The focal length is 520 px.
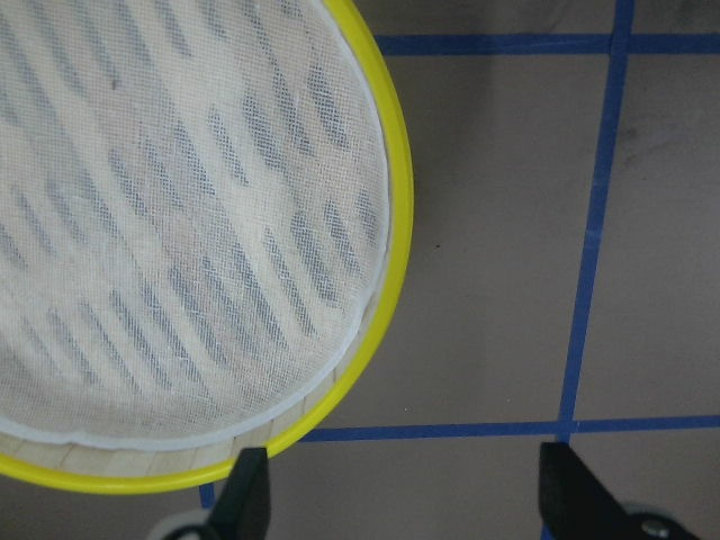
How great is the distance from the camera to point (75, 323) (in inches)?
8.67

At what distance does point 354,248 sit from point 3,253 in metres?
0.142

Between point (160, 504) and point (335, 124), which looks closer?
point (335, 124)

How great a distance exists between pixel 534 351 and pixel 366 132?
0.203 m

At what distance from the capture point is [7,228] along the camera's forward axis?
206 millimetres

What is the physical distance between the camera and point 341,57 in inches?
7.27

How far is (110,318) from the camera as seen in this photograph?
22.0 cm

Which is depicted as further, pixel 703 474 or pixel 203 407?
pixel 703 474

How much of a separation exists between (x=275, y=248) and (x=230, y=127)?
50 mm

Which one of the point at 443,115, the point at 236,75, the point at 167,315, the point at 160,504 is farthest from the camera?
the point at 160,504

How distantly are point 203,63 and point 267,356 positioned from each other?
120mm

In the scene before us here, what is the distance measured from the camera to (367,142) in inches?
7.72

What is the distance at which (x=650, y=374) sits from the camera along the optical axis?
0.340 m

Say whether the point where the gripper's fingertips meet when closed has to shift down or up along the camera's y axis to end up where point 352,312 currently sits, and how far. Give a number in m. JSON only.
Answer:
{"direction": "up", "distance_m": 0.041}

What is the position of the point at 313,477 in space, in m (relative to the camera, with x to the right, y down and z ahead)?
(-0.037, 0.145, 0.358)

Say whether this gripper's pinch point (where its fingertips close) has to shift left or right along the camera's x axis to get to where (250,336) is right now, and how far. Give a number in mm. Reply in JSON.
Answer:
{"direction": "left", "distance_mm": 61}

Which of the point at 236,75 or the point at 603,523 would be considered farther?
the point at 236,75

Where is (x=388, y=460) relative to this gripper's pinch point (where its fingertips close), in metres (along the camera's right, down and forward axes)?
(0.004, 0.073, 0.196)

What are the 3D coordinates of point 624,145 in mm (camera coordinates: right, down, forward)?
(144, -67, 289)

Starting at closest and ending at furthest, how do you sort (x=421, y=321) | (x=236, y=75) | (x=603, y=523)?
(x=603, y=523) → (x=236, y=75) → (x=421, y=321)

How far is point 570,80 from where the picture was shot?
27.6 cm

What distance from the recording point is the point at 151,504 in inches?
14.18

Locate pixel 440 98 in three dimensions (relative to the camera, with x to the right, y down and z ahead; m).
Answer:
(0.039, -0.090, 0.277)

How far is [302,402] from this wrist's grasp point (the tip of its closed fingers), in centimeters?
6.3

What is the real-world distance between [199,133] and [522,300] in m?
0.212

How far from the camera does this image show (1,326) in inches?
8.57

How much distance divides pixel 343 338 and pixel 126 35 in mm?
139
